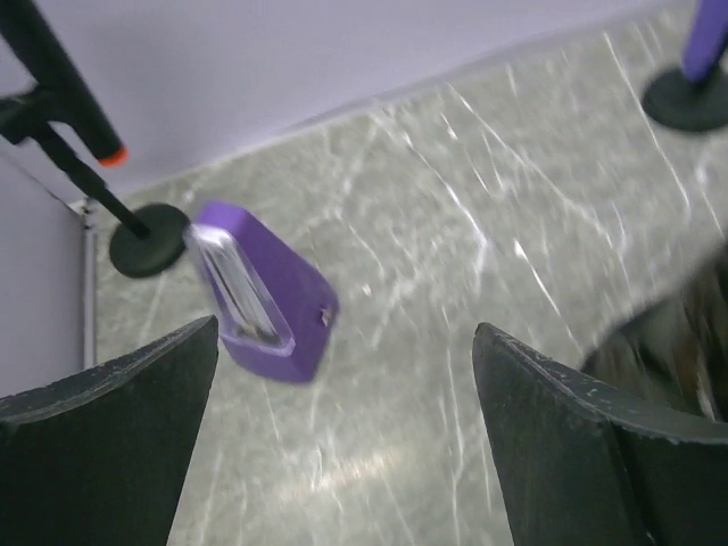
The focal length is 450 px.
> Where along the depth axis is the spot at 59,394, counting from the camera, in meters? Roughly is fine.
0.08 m
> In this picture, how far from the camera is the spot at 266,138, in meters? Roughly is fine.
0.65 m
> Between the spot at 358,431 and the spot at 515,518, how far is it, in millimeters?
347 mm
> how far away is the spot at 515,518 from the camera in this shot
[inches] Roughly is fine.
4 in
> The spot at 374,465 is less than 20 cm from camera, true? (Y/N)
N
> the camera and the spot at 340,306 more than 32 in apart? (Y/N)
N
